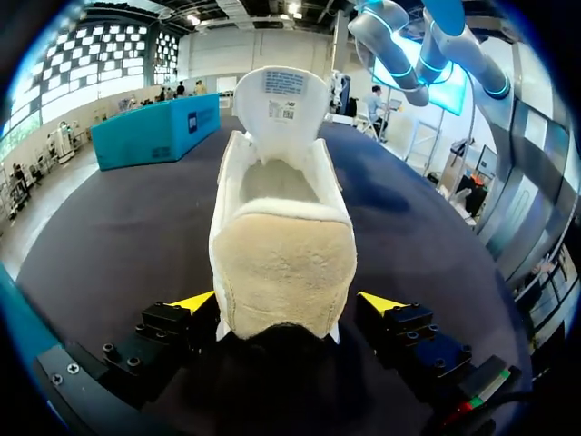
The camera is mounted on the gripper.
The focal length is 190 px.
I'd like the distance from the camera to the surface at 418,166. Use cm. 268 cm
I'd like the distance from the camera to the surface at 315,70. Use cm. 469 cm
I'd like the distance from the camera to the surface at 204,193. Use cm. 27 cm
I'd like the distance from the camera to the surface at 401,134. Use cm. 308 cm
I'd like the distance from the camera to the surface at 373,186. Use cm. 34 cm
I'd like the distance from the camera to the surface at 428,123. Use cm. 228 cm
